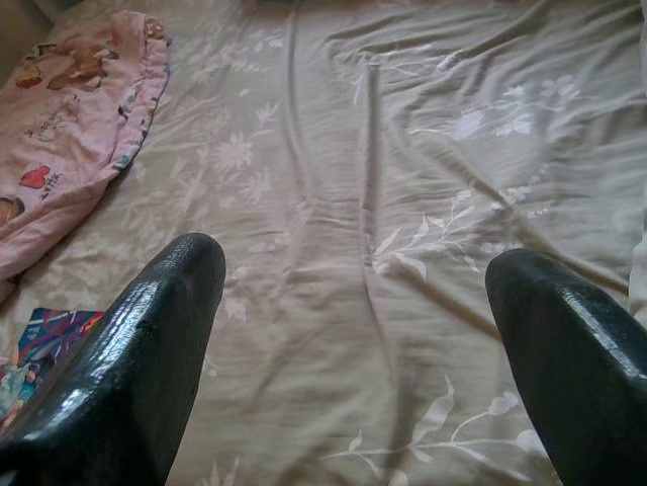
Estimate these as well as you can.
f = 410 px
(1) the spot at (266, 36) further from lens than the spot at (531, 300)
Solution: yes
(2) Distance between the spot at (465, 120) and the spot at (531, 300) please
No need to be exact. Reply in plain English.
Solution: The 3D distance between the spot at (465, 120) and the spot at (531, 300) comes to 54 centimetres.
(3) How far away from the viewer does the spot at (349, 120) sit? No need to be exact. Reply in plain English.
Solution: From where the picture was taken, the spot at (349, 120) is about 64 centimetres away.
